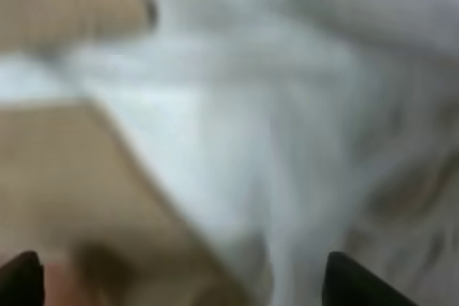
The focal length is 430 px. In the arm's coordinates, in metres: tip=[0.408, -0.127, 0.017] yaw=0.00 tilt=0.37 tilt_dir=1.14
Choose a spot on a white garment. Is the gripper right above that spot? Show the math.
White garment: pixel (356, 12)
Where the gripper would land: (167, 227)
Error right in the picture ≈ 0.056 m
Error up in the picture ≈ 0.063 m
Picture right, in the arm's axes = (cos(yaw), sin(yaw)) = (cos(0.00), sin(0.00)) = (1.000, 0.000)
Picture up, in the arm's axes = (-sin(yaw), cos(yaw)) = (0.000, 1.000)
Move = error right * picture right + error up * picture up = 0.056 * (1.000, 0.000) + 0.063 * (0.000, 1.000) = (0.056, 0.063) m
Target = tip + move = (0.408, -0.127) + (0.056, 0.063) = (0.464, -0.064) m
Length of the move = sqrt(0.056^2 + 0.063^2) = 0.084 m
Lined up (within 0.02 m)? 0.084 >= 0.02, so no
